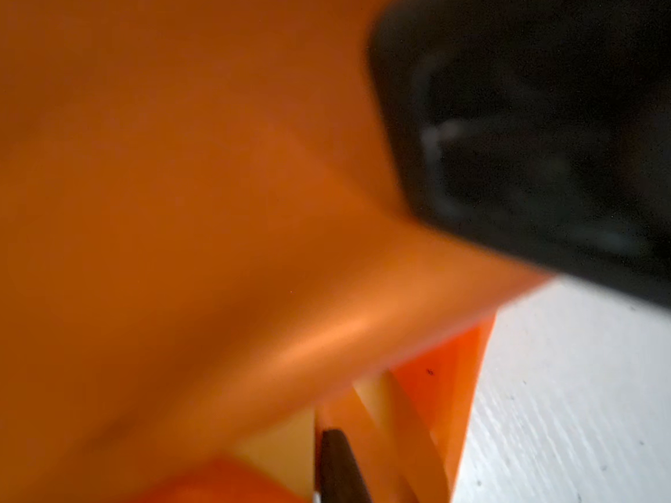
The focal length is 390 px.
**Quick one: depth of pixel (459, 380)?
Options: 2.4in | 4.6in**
4.6in

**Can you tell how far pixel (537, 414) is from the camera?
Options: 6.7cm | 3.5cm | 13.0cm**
13.0cm

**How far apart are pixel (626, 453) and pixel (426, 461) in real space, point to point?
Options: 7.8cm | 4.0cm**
7.8cm

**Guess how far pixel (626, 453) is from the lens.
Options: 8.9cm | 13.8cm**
13.8cm

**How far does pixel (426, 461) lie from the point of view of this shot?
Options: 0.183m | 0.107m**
0.107m

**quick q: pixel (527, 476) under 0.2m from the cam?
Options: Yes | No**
Yes

